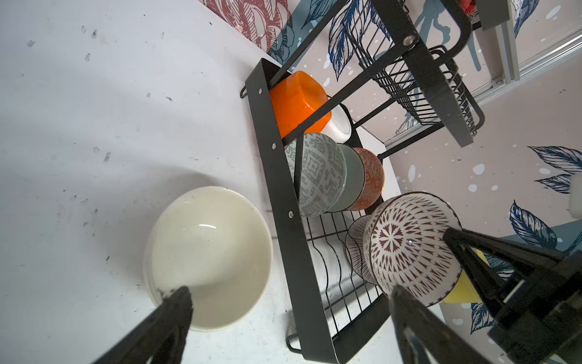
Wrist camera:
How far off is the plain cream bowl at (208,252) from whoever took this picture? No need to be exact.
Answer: ~23 cm
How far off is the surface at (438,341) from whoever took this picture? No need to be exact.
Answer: ~6 cm
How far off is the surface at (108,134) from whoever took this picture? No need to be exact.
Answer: ~21 cm
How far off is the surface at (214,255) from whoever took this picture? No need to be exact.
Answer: ~24 cm
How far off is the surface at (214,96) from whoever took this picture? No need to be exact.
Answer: ~33 cm
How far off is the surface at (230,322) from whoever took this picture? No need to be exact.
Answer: ~17 cm
